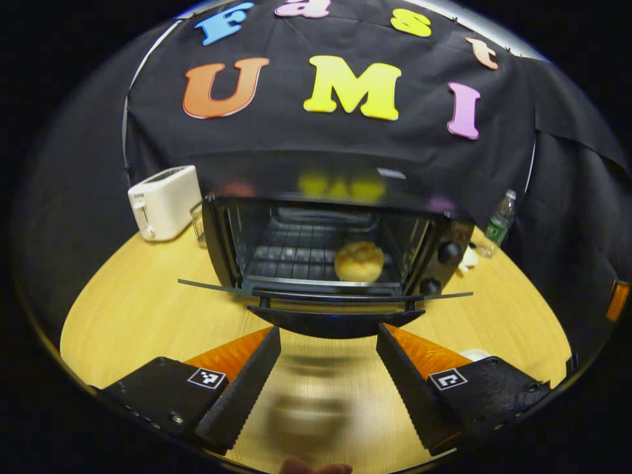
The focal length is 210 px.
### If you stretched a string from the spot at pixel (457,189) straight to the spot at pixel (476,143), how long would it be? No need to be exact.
approx. 242 mm

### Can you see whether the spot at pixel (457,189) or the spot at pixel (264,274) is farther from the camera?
the spot at pixel (457,189)

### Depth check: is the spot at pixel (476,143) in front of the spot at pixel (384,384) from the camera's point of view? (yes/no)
no

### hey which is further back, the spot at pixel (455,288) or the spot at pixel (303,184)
the spot at pixel (455,288)

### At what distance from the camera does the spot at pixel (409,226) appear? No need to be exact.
approx. 263 mm

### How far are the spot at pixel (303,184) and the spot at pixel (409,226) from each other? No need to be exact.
approx. 153 mm

